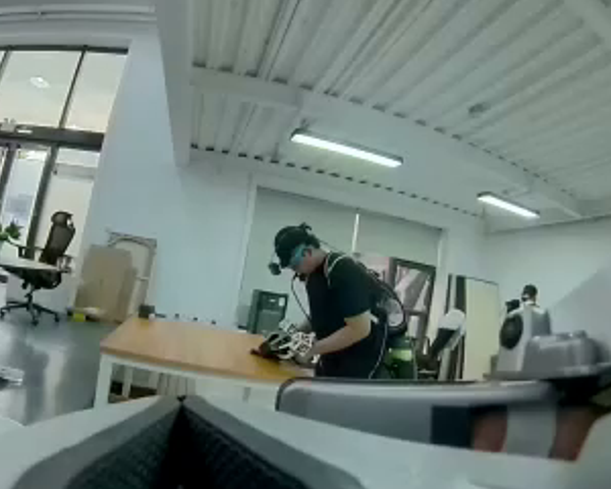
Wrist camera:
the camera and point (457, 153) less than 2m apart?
no

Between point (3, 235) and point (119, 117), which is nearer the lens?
Point (3, 235), it seems.

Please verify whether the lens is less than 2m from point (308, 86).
no

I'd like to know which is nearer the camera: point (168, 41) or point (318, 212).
Point (168, 41) is closer to the camera.

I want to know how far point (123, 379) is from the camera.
That's 1.91m.

